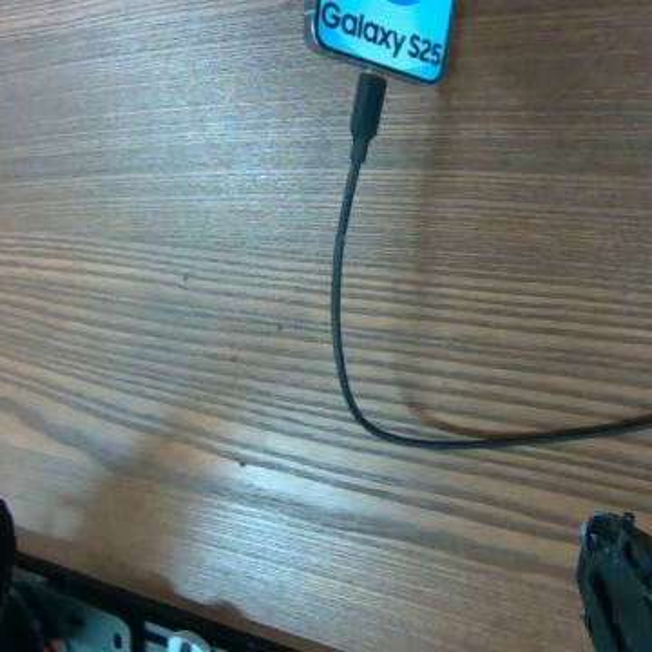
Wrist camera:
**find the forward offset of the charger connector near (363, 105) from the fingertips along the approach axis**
0.211 metres.

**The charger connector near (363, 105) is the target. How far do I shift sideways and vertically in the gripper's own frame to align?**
Right 0.028 metres, up 0.051 metres.

